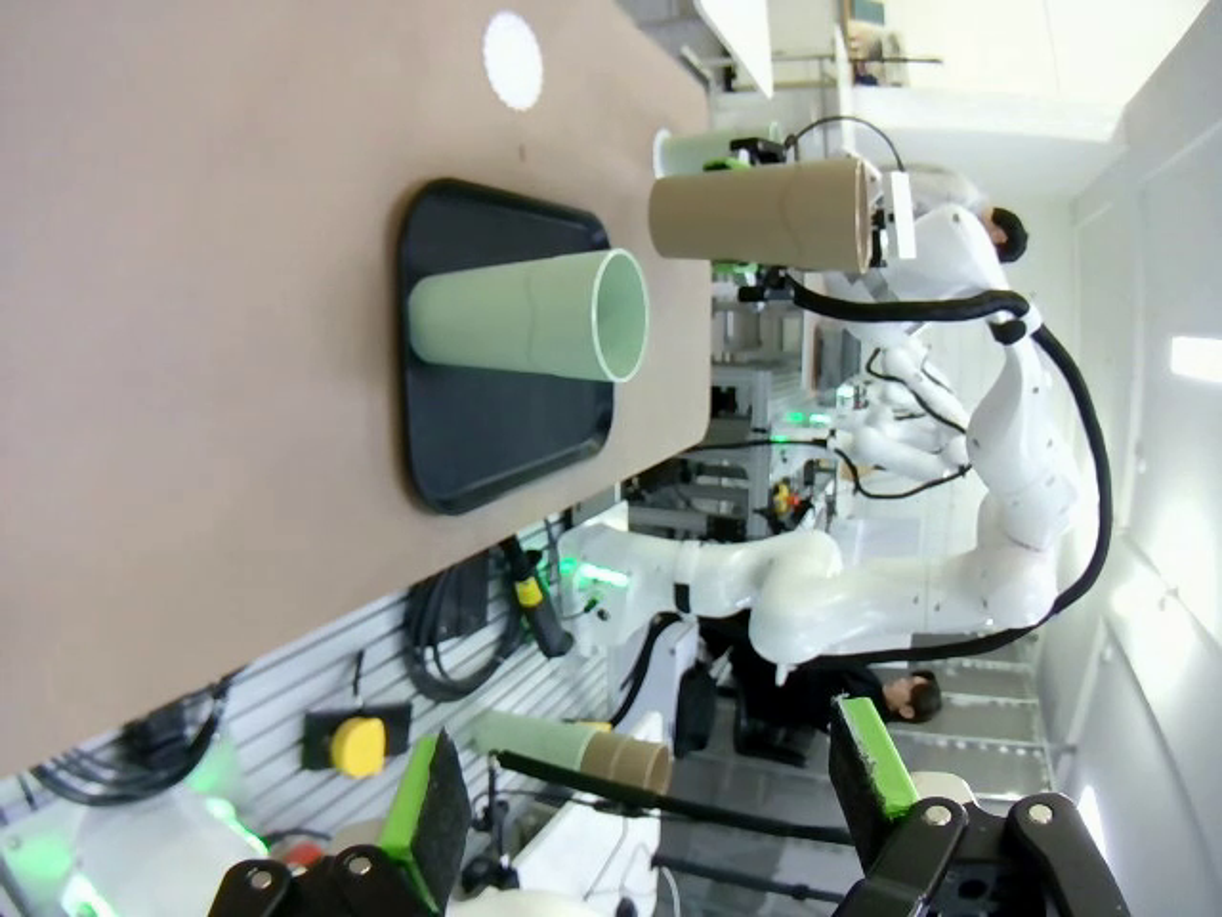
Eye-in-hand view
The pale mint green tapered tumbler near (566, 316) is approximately 7 cm in width.
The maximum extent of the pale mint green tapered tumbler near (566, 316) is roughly 17 cm.
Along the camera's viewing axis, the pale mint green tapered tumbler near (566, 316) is 41 cm out.
